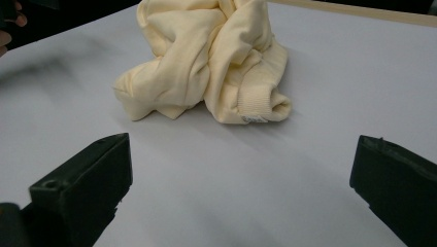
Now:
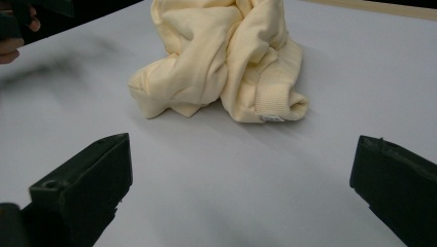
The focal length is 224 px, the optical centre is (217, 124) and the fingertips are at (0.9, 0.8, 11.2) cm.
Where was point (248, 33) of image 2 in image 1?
[230, 35]
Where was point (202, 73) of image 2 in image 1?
[184, 74]
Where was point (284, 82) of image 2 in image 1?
[267, 84]
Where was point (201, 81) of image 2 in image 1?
[183, 83]
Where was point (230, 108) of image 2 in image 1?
[213, 109]
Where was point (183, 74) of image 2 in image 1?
[166, 76]
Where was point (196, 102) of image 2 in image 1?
[180, 104]
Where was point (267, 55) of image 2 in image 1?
[250, 56]
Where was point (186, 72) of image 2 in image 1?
[168, 74]
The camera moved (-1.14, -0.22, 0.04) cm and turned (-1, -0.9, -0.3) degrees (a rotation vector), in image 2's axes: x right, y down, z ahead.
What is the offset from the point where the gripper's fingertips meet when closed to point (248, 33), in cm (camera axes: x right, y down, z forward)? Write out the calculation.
In image 1: (230, 35)
Lens distortion: small
Without the rotation = (230, 35) rotated by (1, 0.9, 0.3) degrees = (234, 30)
Parallax in x = 234 - 248 = -14 px
Pixels from centre = 234 - 217 = 17 px
Depth = (focal length * move right - pixels from centre * move ahead) / parallax = (224 * (-1.14) - 17 * 0.04) / (-14) = (-255.36 - 0.68) / (-14) = -256.04 / (-14) = 18.3 cm
Right of the camera = (x - centre x) * depth / focal length = (248 - 217) * 18.3 / 224 = 2.5 cm
Down from the camera = (y - centre y) * depth / focal length = (33 - 124) * 18.3 / 224 = -7.4 cm
Offset = (right, down, depth) - fingertips = (2.5, -7.4, 18.3) - (0.9, 0.8, 11.2) = (1.6, -8.2, 7.1) cm
If I closed now, would that point be between the fingertips? no
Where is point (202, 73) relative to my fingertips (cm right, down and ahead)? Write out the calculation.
In image 1: (184, 74)
Lens distortion: small
Without the rotation = (184, 74) rotated by (1, 0.9, 0.3) degrees = (188, 70)
Parallax in x = 188 - 202 = -14 px
Pixels from centre = 188 - 217 = -29 px
Depth = (focal length * move right - pixels from centre * move ahead) / parallax = (224 * (-1.14) - (-29) * 0.04) / (-14) = (-255.36 - (-1.16)) / (-14) = -254.2 / (-14) = 18.2 cm
Right of the camera = (x - centre x) * depth / focal length = (202 - 217) * 18.2 / 224 = -1.2 cm
Down from the camera = (y - centre y) * depth / focal length = (73 - 124) * 18.2 / 224 = -4.1 cm
Offset = (right, down, depth) - fingertips = (-1.2, -4.1, 18.2) - (0.9, 0.8, 11.2) = (-2.1, -4.9, 7.0) cm
If I closed now, would that point be between the fingertips? no
